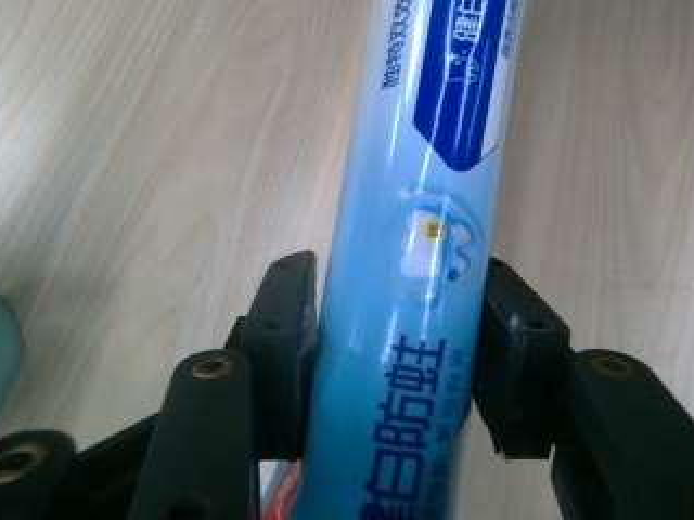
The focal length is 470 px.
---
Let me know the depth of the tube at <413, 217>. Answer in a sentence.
In this image, the depth of the tube at <413, 217> is roughly 7.6 centimeters.
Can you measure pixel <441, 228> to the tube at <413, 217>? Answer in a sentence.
The segment joining pixel <441, 228> and the tube at <413, 217> has a length of 0.5 centimeters.
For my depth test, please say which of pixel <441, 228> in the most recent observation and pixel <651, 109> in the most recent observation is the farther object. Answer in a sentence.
Of pixel <441, 228> in the most recent observation and pixel <651, 109> in the most recent observation, the one sitting further away is pixel <651, 109> in the most recent observation.
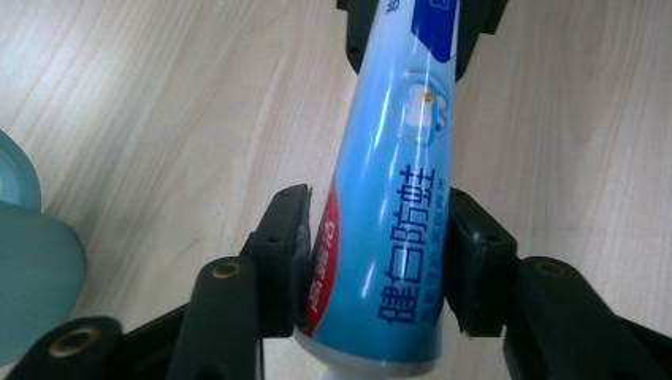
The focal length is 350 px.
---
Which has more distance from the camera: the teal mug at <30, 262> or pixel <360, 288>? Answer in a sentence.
Of pixel <360, 288> and the teal mug at <30, 262>, the more distant from the viewpoint is the teal mug at <30, 262>.
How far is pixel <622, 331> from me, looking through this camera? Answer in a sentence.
In this image, the depth of pixel <622, 331> is roughly 5.2 centimeters.
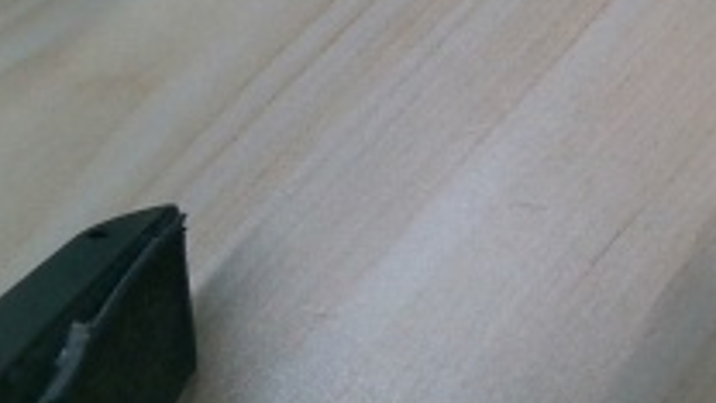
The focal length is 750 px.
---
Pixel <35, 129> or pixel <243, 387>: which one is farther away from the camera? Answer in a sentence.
Ranking pixel <35, 129> and pixel <243, 387> by depth, the farther comes out as pixel <35, 129>.
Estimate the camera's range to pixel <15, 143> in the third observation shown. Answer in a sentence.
The camera sees pixel <15, 143> in the third observation shown at a depth of 12.4 centimeters.
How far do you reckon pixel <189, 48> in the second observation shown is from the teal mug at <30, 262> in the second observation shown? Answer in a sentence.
Going straight from pixel <189, 48> in the second observation shown to the teal mug at <30, 262> in the second observation shown covers 13.3 centimeters.
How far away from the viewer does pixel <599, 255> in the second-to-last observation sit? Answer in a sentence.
The camera's distance to pixel <599, 255> in the second-to-last observation comes out to 15.1 centimeters.
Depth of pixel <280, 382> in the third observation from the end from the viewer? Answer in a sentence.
Measured from the camera, pixel <280, 382> in the third observation from the end is 7.3 centimeters away.
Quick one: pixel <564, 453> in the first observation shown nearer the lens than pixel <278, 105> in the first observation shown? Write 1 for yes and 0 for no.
1
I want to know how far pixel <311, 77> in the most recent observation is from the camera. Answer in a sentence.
Along the camera's viewing axis, pixel <311, 77> in the most recent observation is 12.6 centimeters out.
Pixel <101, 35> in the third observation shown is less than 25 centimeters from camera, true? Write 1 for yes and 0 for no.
1
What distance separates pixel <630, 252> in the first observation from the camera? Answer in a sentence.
From the look of it, pixel <630, 252> in the first observation is 17.7 centimeters from the camera.
